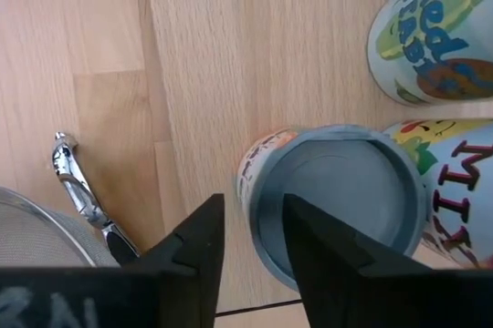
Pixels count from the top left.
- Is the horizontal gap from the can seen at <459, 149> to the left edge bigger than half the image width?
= yes
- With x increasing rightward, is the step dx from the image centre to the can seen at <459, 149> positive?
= yes
